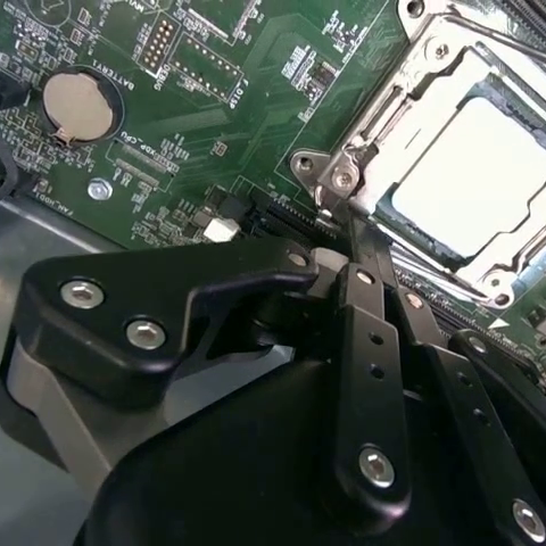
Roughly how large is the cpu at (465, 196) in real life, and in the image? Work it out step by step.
Actual size ≈ 4.4 cm
Opposite edges: (433, 237), (522, 127)
Size in pixels = sqrt((522 - 433)^2 + (237 - 127)^2) = 141 px
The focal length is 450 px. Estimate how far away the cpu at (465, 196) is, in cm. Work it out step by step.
Distance from the camera = focal length * actual size / size in pixels = 450 * 4.4 / 141 = 14.0 cm
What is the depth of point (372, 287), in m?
0.122
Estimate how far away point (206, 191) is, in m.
0.155
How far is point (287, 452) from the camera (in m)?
0.069
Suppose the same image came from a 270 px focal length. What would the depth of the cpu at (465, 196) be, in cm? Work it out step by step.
Distance from the camera = focal length * actual size / size in pixels = 270 * 4.4 / 141 = 8.4 cm
